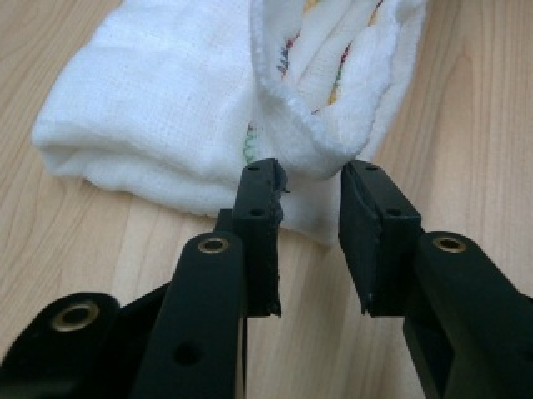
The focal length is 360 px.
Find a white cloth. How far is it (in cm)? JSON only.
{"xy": [207, 87], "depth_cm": 13.2}
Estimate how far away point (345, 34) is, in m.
0.118
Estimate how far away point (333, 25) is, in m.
0.118
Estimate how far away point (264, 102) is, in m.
0.103
